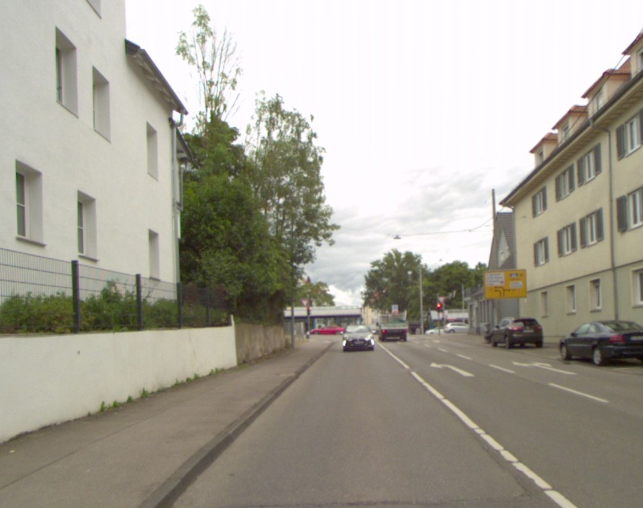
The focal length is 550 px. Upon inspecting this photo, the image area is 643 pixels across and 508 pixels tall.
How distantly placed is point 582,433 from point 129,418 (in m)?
7.31

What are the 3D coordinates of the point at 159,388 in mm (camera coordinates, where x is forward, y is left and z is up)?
(11738, 3434, -2923)

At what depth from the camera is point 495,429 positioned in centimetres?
829

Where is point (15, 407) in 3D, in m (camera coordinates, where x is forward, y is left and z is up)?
(7.00, 3.84, -1.97)

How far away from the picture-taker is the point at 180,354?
13194mm

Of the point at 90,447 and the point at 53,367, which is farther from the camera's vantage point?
the point at 53,367

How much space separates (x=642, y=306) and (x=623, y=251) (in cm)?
239

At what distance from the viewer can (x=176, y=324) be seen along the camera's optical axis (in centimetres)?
1519

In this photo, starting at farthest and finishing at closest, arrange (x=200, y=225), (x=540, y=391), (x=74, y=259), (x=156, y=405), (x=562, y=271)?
(x=562, y=271) → (x=200, y=225) → (x=540, y=391) → (x=74, y=259) → (x=156, y=405)

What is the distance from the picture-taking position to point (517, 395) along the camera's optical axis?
39.3 ft

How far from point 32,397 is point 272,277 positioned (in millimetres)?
14402

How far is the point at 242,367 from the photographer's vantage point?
1940cm

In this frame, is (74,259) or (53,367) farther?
(74,259)

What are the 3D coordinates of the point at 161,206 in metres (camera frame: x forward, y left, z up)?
(16.59, 4.57, 1.29)

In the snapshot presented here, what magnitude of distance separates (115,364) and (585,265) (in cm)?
2185

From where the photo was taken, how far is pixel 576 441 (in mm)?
7206

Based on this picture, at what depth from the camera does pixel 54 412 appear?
7794mm

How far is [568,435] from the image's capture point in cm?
759

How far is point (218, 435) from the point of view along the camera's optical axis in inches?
294

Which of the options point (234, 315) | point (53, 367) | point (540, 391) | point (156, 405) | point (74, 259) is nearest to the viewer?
point (53, 367)

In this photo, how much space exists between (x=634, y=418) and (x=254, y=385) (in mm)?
8549

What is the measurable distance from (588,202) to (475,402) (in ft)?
55.9

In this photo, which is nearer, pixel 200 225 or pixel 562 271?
pixel 200 225
